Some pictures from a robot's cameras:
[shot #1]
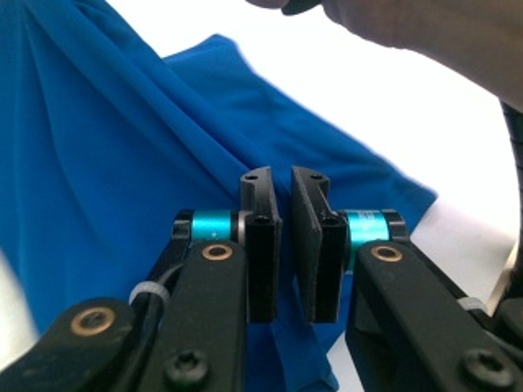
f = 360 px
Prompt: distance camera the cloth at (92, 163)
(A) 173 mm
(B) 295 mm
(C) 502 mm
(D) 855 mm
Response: A

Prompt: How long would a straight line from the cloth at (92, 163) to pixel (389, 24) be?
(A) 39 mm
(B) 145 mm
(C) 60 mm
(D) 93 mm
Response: B

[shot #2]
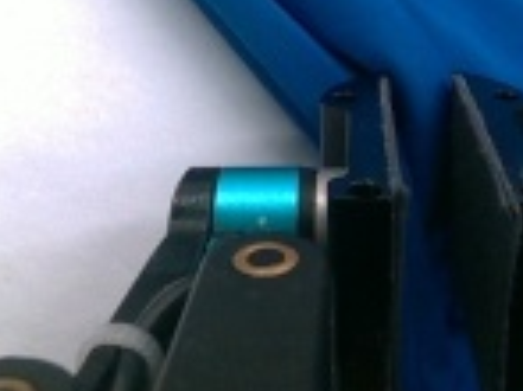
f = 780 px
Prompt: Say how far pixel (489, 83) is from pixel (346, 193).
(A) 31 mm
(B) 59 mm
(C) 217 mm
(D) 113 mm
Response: A

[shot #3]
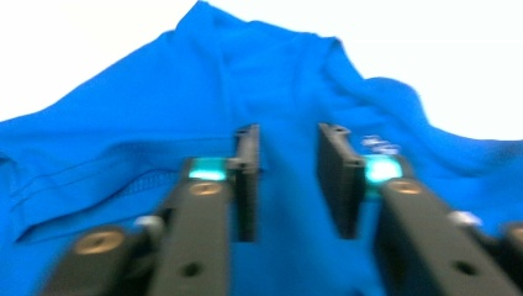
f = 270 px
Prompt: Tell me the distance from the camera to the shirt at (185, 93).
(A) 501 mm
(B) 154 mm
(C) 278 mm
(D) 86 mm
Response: B

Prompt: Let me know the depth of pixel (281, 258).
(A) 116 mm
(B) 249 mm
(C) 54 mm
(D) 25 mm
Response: A

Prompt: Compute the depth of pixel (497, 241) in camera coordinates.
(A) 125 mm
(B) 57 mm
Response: B

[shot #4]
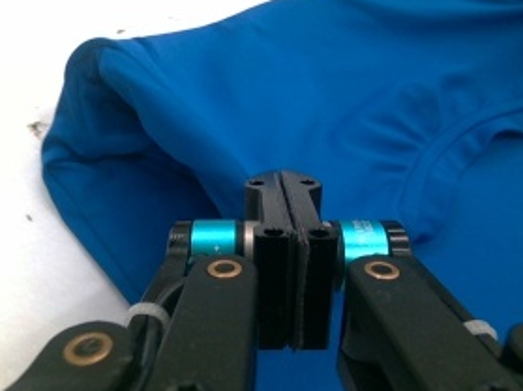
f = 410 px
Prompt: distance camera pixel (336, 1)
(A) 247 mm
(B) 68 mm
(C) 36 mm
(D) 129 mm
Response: A

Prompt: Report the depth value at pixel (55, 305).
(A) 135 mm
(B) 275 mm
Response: A

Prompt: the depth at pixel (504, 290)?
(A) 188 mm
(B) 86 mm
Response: A

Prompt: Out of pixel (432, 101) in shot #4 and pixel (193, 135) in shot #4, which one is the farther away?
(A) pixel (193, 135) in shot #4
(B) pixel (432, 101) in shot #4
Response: B

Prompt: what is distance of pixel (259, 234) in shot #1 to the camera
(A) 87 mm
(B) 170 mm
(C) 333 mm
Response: A

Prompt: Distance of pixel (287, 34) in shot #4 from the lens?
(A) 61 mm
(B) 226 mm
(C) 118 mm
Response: B

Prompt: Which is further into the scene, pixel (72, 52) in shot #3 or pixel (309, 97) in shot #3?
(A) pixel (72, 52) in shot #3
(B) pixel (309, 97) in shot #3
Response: A

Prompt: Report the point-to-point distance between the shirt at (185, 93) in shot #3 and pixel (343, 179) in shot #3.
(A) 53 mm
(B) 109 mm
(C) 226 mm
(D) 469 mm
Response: B

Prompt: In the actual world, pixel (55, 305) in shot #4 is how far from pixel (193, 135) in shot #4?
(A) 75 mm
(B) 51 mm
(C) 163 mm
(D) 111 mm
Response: A

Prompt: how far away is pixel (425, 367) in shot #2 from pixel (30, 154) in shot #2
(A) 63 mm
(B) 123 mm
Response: A

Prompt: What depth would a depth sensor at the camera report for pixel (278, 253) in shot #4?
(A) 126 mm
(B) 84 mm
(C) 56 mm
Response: B

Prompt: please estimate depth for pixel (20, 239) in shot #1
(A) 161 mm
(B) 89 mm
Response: A

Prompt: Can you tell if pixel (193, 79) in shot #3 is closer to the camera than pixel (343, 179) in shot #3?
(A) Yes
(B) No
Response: B

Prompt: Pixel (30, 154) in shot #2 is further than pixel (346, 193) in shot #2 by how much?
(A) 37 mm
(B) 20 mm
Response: A

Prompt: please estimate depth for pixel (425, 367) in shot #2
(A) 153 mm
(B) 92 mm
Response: B

